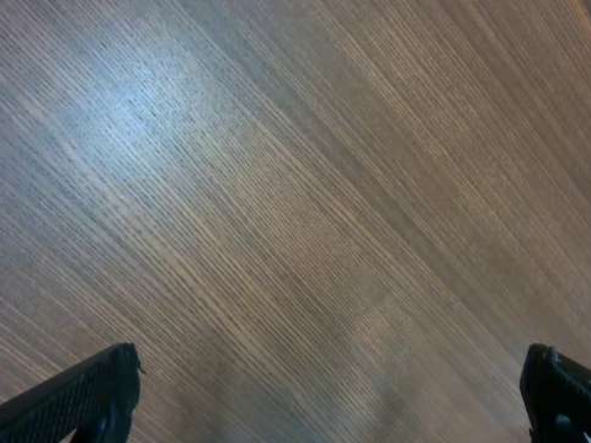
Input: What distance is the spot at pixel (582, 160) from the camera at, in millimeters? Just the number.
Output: 310
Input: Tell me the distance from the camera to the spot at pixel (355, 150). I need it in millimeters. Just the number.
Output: 273
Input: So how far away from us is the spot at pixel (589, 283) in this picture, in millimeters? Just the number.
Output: 310
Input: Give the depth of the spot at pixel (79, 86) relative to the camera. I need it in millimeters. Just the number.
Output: 242
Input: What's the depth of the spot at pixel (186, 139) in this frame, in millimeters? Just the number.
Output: 252
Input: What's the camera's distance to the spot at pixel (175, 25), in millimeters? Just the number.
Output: 252
